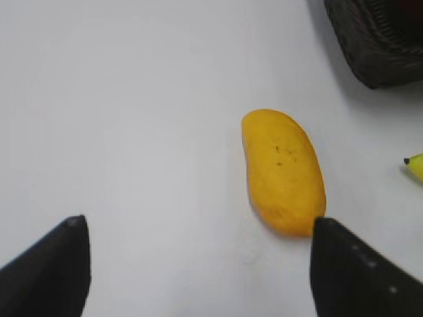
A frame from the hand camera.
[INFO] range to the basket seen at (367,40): 356 millimetres
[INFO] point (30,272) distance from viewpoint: 86 millimetres
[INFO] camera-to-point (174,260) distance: 380 millimetres
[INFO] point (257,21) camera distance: 472 millimetres
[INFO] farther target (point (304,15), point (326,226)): point (304,15)
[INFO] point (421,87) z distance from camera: 457 millimetres
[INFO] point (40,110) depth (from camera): 419 millimetres
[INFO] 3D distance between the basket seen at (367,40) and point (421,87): 140 millimetres
